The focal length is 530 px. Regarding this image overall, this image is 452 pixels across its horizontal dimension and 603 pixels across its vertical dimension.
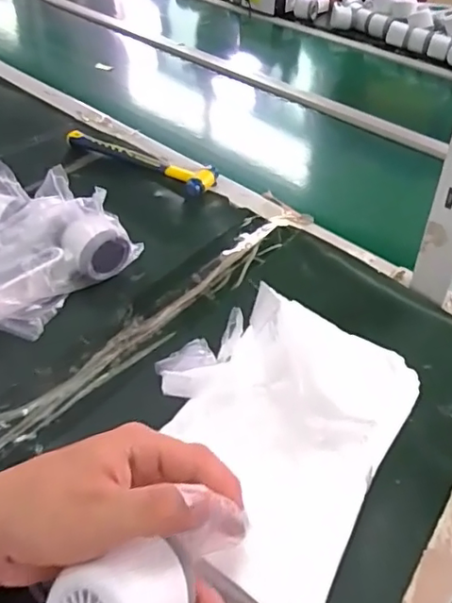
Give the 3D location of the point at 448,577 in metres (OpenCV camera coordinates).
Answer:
(0.159, 0.181, 0.424)

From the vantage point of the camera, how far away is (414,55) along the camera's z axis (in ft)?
3.653

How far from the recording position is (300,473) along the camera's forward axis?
42.3 centimetres

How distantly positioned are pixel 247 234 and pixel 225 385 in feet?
0.868

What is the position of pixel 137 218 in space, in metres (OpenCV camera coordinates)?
(-0.109, -0.113, 0.681)

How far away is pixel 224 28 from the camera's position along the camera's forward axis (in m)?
1.434

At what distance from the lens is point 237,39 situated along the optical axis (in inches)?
56.76

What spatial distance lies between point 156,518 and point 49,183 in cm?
43.3

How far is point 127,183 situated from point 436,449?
0.493m

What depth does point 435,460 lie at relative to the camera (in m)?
0.478

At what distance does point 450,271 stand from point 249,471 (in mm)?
289

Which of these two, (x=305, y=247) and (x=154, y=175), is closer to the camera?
(x=305, y=247)

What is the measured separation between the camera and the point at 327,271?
602 millimetres

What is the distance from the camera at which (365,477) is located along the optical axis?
43.2 centimetres

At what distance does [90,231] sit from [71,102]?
0.438 meters

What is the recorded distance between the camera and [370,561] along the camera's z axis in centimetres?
42.9

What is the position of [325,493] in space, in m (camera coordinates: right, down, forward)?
(0.073, 0.124, 0.420)

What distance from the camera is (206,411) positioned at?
444 millimetres

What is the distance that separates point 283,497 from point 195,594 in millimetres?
99
